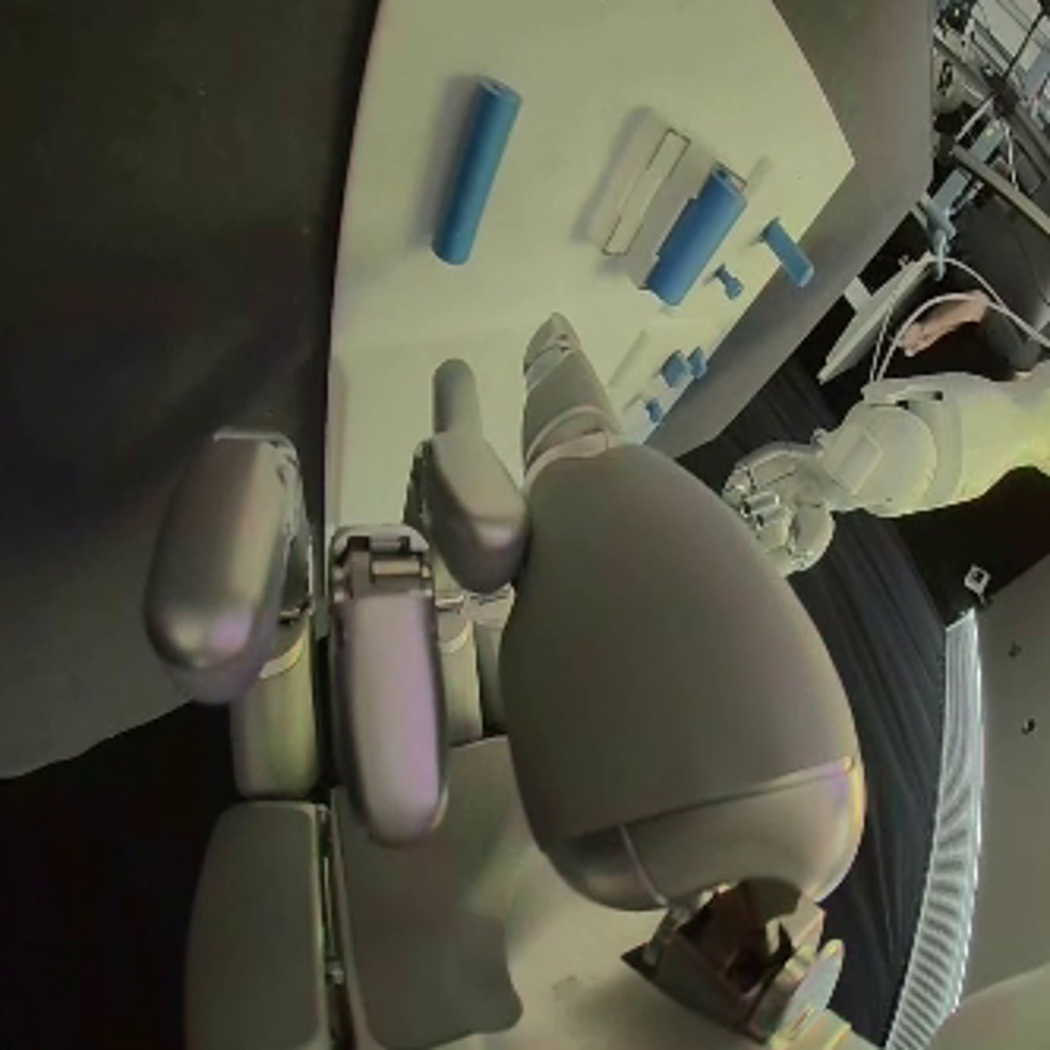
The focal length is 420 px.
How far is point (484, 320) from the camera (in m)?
0.194
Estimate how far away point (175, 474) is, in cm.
13.6
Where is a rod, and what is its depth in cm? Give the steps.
Pixel: (474, 165)
Edge pixels: (443, 259), (502, 82)
Size in pixels = √((502 − 443)² + (259 − 82)²) = 187 px
True size ≈ 5.0 cm
Distance from the camera = focal length × true size / size in pixels = 420 × 5.0 / 187 = 11.2 cm
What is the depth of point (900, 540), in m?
2.209
